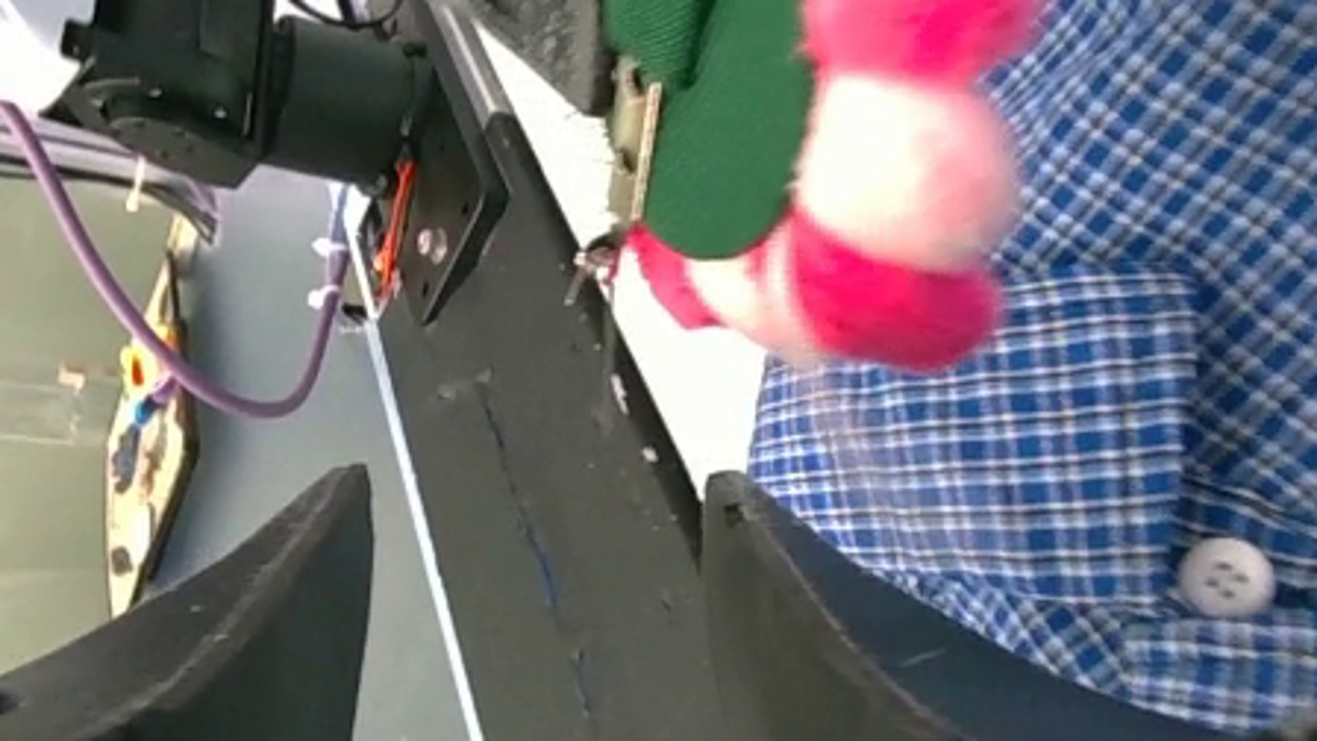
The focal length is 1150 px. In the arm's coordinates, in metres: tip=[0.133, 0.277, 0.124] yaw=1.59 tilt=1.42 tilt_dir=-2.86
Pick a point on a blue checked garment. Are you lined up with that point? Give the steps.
Blue checked garment: pixel (1233, 351)
Where the gripper would land if it went straight down: (996, 560)
Gap right in the image: about 0.036 m
Gap up in the image: about 0.028 m
Image right, in the arm's axes = (cos(yaw), sin(yaw)) = (cos(1.59), sin(1.59)) = (-0.019, 1.000)
Image up, in the arm's axes = (-sin(yaw), cos(yaw)) = (-1.000, -0.019)
Move = gap right * image right + gap up * image up = 0.036 * (-0.019, 1.000) + 0.028 * (-1.000, -0.019) = (-0.029, 0.035) m
New position = tip + move = (0.133, 0.277) + (-0.029, 0.035) = (0.104, 0.312) m
Length of the move = sqrt((-0.029)^2 + 0.035^2) = 0.045 m
Lined up (within 0.02 m)? 0.045 >= 0.02, so no
